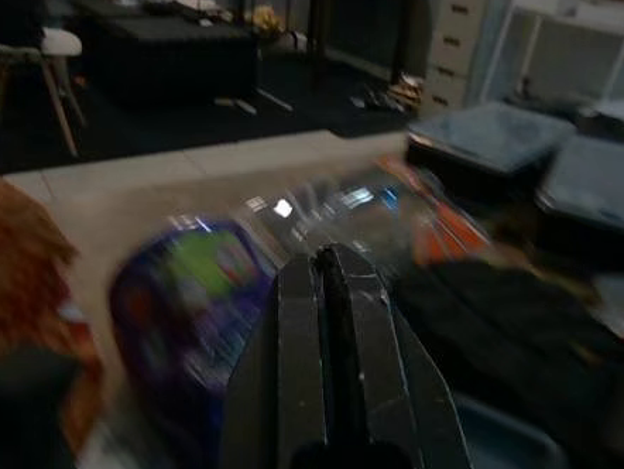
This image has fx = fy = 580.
In the comparison between the surface at [565, 195] and the surface at [352, 408], the closer to the camera is the surface at [352, 408].
Of the two, the surface at [321, 283] and the surface at [17, 300], the one nearest the camera is the surface at [321, 283].
Given the surface at [308, 206] and the surface at [434, 380], the farther one from the lens is the surface at [308, 206].
The camera sees the surface at [499, 363] at a depth of 8.9 inches.
The 3D distance between the surface at [499, 363] and the surface at [321, 283] comes to 6.0 inches.
